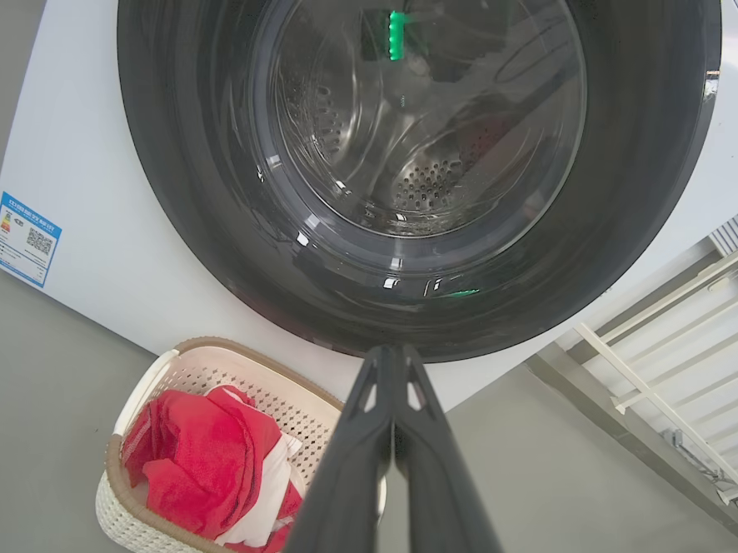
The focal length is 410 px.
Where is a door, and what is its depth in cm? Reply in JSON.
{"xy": [633, 207], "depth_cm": 36.5}
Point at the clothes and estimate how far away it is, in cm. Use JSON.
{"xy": [199, 457], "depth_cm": 38.6}
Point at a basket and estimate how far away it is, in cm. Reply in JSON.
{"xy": [133, 525], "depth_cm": 32.8}
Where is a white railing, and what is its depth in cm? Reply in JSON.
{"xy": [732, 332], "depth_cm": 135.8}
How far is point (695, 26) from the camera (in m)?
0.284
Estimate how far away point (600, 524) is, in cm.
113.8
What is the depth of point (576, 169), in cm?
37.1
